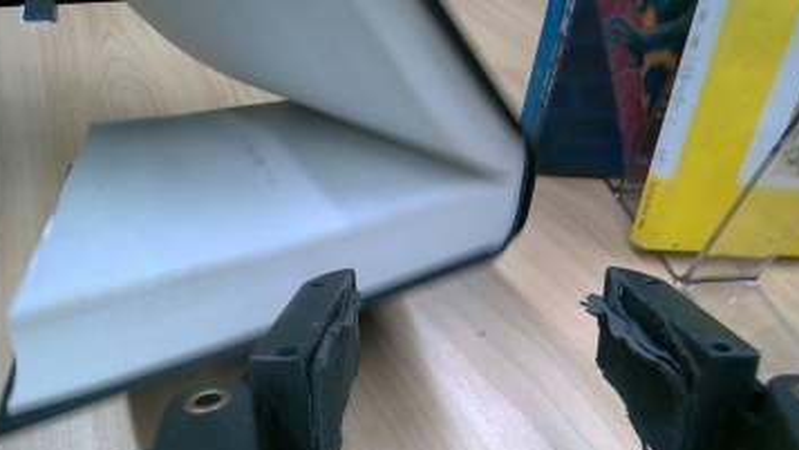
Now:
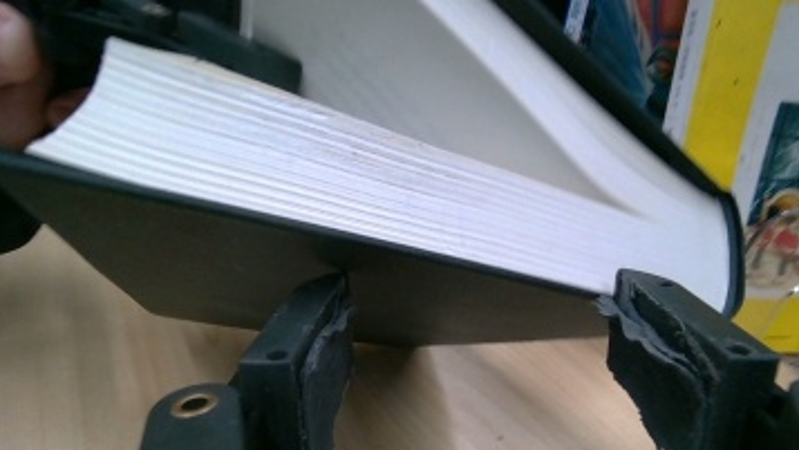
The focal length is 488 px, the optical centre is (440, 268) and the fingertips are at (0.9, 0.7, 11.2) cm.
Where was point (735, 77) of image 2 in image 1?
out of view
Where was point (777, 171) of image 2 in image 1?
out of view
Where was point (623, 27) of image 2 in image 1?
out of view
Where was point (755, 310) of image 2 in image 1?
[788, 203]
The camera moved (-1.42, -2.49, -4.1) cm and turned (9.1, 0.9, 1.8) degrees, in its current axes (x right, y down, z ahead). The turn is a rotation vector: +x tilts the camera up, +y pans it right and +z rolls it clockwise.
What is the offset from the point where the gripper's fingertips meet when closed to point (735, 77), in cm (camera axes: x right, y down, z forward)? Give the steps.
Same point in image 1: out of view, so can't triangulate
Depth by eye: about 25.5 cm
Right of the camera: about 15.6 cm
Down from the camera: about -10.1 cm
From the fingertips = (right, down, depth) - fingertips = (15.6, -10.1, 25.5) - (0.9, 0.7, 11.2) = (14.7, -10.8, 14.3) cm
Is that point where the fingertips would close? no
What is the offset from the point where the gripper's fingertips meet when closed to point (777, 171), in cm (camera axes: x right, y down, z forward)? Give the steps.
Same point in image 1: out of view, so can't triangulate
Depth by eye: about 27.4 cm
Right of the camera: about 19.2 cm
Down from the camera: about -5.5 cm
From the fingertips = (right, down, depth) - fingertips = (19.2, -5.5, 27.4) - (0.9, 0.7, 11.2) = (18.3, -6.2, 16.2) cm
Is that point where the fingertips would close? no
